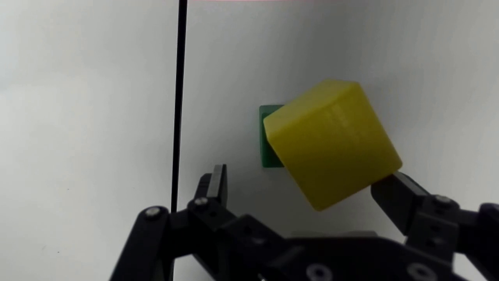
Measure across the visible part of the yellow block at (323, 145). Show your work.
Actual size ≈ 5.1 cm
Endpoints: (285, 166), (376, 117)
Apparent size = sqrt((376 - 285)^2 + (166 - 117)^2) = 103 px
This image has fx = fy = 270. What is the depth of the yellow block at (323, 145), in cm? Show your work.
Depth = focal length * actual size / apparent size = 270 * 5.1 / 103 = 13.4 cm
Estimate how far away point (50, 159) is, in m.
0.30
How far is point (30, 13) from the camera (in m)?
0.26
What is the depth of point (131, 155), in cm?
29.5
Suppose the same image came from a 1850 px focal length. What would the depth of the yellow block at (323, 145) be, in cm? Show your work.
Depth = focal length * actual size / apparent size = 1850 * 5.1 / 103 = 91.6 cm
